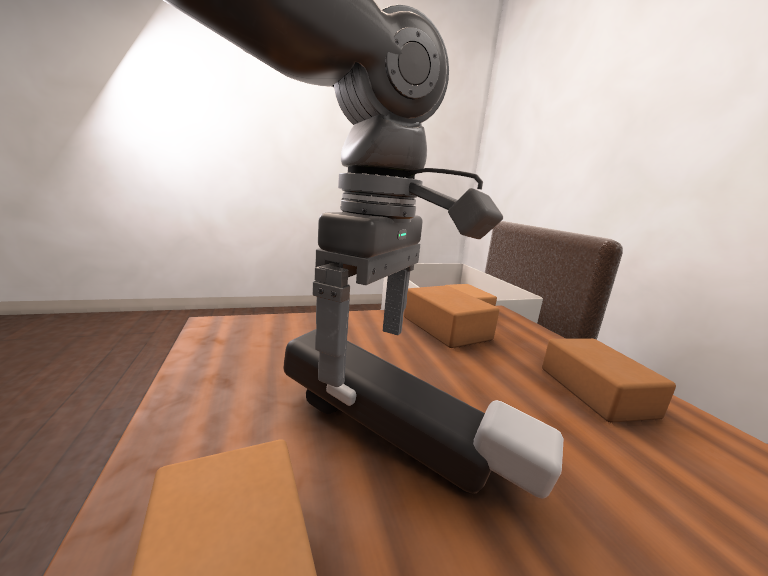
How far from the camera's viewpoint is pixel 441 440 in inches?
10.11

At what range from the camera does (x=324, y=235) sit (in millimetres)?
240

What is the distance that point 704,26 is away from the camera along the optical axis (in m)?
1.343

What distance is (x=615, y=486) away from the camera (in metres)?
0.283

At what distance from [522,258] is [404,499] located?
1244 mm

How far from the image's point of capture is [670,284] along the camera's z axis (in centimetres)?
146.8

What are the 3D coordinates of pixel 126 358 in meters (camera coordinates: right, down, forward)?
(-1.345, 0.368, 1.694)

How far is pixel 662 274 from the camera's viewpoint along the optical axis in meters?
1.497

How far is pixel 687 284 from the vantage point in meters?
1.408

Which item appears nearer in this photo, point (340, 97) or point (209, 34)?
point (340, 97)

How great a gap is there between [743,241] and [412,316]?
4.888ft

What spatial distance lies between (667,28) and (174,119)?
8.713ft

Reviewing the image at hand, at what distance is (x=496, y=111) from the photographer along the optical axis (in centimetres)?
255.5

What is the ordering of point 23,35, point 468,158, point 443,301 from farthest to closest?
point 468,158 > point 23,35 > point 443,301

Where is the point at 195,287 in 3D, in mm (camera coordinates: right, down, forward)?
(-1368, -4, 2355)

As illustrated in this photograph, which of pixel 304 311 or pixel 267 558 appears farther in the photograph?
pixel 304 311

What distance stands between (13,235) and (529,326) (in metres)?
2.851

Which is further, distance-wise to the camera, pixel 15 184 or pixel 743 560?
pixel 15 184

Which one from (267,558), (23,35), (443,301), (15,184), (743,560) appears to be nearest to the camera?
(267,558)

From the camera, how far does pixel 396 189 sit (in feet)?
0.795

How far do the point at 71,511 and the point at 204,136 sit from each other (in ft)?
6.644

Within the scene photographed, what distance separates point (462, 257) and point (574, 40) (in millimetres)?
1664

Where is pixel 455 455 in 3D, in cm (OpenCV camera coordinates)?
(5.5, 13.0, 25.2)
